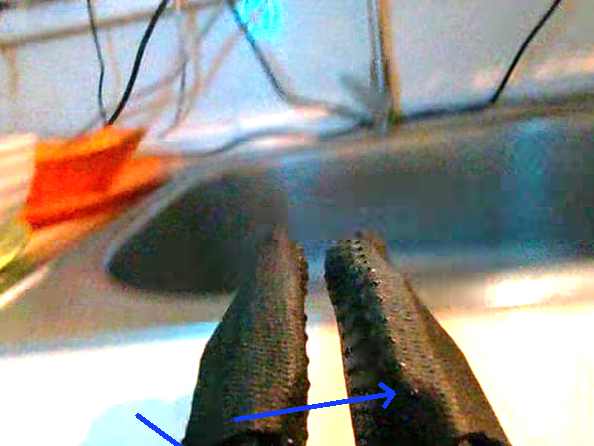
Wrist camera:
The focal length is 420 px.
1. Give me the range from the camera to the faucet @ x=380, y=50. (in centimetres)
49.7 cm.
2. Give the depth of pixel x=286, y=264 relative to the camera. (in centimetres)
8.1 cm.
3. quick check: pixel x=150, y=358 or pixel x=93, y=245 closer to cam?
Pixel x=150, y=358.
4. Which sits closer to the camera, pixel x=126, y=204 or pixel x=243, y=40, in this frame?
Pixel x=126, y=204.
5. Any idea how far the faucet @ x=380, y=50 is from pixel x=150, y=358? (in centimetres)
46.2 cm.
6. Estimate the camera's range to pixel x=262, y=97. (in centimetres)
56.1 cm.
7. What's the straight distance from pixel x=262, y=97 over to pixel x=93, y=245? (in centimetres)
35.8 cm.
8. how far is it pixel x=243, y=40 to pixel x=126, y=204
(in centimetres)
28.3 cm.
